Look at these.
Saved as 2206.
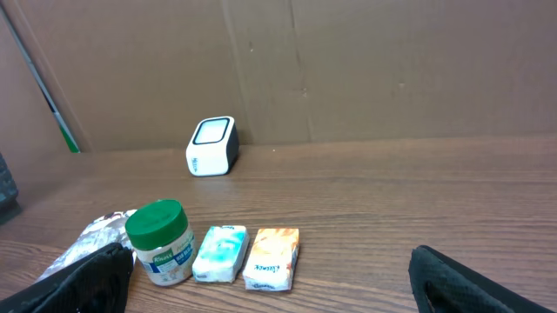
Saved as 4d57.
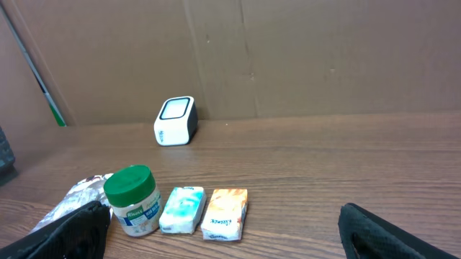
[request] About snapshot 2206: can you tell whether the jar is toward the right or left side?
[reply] left
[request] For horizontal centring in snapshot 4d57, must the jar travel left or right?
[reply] right
